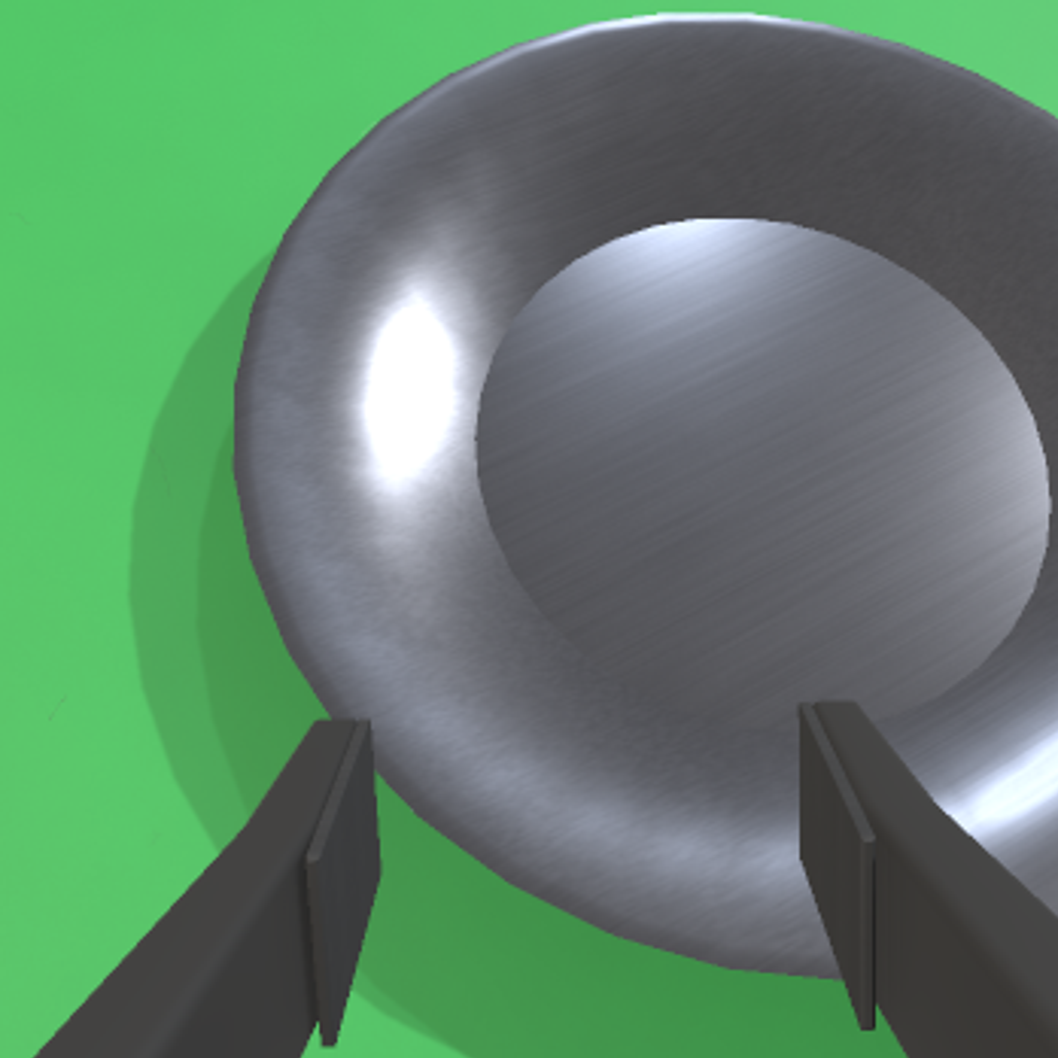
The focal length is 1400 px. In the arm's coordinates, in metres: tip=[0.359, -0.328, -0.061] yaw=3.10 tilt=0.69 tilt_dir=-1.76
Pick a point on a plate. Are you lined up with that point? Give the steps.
Plate: pixel (770, 475)
Spot straight below the gripper: (555, 862)
Gap right in the image ≈ 0.037 m
Gap up in the image ≈ 0.064 m
Image right, in the arm's axes = (cos(yaw), sin(yaw)) = (cos(3.10), sin(3.10)) = (-0.999, 0.042)
Image up, in the arm's axes = (-sin(yaw), cos(yaw)) = (-0.042, -0.999)
Move = gap right × image right + gap up × image up = 0.037 × (-0.999, 0.042) + 0.064 × (-0.042, -0.999) = (-0.040, -0.062) m
Goal = tip + move = (0.359, -0.328) + (-0.040, -0.062) = (0.319, -0.390) m
Length of the move = √((-0.040)² + (-0.062)²) = 0.074 m
Lined up (within 0.02 m)? 0.074 ≥ 0.02, so no
